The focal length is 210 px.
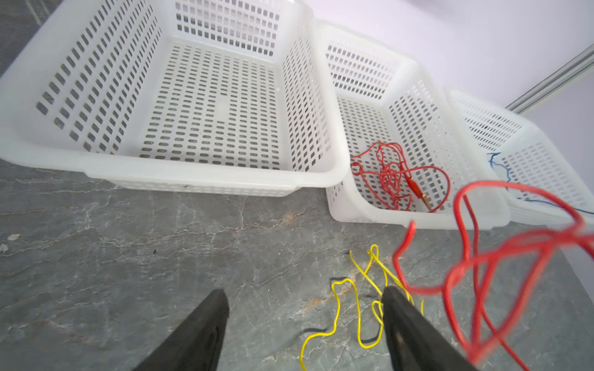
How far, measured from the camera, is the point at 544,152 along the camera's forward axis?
50.7 centimetres

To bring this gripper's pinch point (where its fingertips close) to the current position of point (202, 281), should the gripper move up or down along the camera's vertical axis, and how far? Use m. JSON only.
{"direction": "down", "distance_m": 0.044}

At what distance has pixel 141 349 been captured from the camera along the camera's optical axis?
0.582 ft

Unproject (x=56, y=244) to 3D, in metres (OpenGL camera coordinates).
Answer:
(-0.222, -0.052, -0.189)

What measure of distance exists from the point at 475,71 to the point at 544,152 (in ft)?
0.83

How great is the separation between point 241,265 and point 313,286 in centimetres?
8.8

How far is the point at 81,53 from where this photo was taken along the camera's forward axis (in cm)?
18.9

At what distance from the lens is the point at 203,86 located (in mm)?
325

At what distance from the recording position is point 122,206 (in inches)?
8.67

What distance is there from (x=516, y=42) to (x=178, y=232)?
0.80m

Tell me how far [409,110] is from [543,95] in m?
0.51

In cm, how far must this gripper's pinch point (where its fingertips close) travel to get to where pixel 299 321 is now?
16.3

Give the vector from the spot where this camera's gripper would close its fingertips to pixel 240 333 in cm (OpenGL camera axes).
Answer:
(-5.9, -8.8, -11.2)

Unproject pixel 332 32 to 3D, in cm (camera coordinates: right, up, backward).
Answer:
(5.5, 24.9, -37.0)

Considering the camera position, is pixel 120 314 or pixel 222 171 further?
pixel 120 314

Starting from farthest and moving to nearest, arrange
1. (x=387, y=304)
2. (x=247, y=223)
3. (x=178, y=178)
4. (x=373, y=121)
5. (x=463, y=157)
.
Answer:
(x=373, y=121) > (x=463, y=157) > (x=247, y=223) > (x=178, y=178) > (x=387, y=304)

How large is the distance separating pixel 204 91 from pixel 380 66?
34.3cm

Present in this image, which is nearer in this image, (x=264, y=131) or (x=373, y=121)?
(x=264, y=131)

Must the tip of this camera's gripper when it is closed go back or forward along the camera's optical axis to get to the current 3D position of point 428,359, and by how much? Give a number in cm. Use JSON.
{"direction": "back", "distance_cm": 3.2}

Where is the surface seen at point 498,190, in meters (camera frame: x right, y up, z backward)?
(0.285, -0.011, -0.301)

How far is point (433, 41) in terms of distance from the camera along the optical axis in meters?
0.50

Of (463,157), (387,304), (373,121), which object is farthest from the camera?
(373,121)

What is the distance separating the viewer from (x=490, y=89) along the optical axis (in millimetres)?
616

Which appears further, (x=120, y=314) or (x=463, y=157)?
(x=463, y=157)

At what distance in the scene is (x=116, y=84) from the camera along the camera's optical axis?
0.754 feet

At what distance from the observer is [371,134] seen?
42.4cm

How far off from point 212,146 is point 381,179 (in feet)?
0.91
